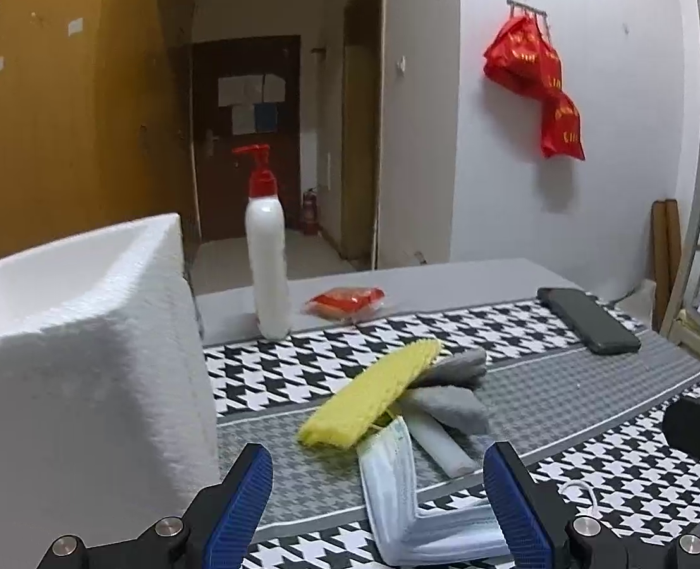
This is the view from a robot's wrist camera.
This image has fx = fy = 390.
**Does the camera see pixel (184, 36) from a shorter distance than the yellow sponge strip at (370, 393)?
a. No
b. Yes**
a

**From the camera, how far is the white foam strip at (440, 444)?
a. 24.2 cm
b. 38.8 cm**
a

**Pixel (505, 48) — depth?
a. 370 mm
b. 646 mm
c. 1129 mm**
c

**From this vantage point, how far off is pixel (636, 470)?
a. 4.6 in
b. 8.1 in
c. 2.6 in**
b

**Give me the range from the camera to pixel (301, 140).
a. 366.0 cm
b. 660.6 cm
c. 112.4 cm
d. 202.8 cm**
a

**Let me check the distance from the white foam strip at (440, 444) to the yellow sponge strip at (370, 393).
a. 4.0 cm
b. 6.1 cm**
b

